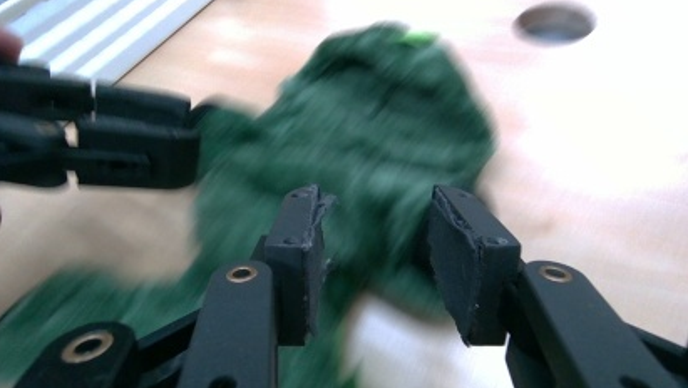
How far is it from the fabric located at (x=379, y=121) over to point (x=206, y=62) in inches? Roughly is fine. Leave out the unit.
7

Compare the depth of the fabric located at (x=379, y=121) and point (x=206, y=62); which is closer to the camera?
fabric located at (x=379, y=121)

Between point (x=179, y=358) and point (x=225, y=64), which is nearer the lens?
point (x=179, y=358)

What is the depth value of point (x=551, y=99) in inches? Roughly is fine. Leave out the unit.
8

